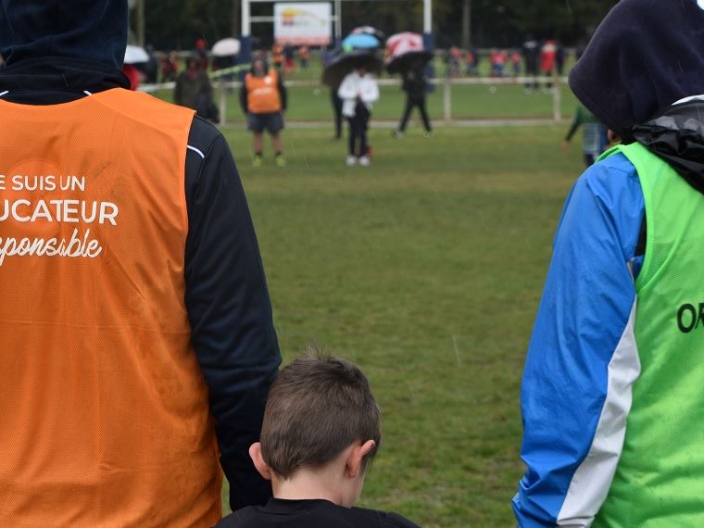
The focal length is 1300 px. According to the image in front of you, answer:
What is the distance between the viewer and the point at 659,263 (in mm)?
2342

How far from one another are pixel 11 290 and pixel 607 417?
1.10 m

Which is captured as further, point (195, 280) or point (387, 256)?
point (387, 256)

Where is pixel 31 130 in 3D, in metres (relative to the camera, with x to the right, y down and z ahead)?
(-0.59, -0.25, 2.37)

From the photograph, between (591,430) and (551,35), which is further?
(551,35)

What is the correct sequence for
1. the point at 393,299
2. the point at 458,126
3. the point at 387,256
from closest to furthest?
the point at 393,299 < the point at 387,256 < the point at 458,126

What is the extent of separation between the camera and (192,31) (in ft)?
211

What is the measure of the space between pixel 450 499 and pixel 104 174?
3645mm

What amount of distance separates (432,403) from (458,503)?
162cm

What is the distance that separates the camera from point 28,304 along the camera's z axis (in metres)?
2.36

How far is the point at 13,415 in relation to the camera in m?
2.37

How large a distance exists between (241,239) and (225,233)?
4 cm

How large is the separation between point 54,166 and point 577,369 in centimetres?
102

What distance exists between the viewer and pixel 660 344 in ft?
7.74

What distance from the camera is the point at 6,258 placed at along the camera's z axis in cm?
236

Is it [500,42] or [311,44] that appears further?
[500,42]

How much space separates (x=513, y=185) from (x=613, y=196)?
646 inches

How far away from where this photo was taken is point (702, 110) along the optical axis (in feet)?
8.06

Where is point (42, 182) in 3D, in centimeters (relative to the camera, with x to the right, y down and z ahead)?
(-56, -15, 235)

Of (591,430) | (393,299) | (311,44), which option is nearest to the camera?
(591,430)

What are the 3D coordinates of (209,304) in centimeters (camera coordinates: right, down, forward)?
(-26, 7, 235)

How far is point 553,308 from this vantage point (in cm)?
242

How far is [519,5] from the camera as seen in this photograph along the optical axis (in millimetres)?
73903
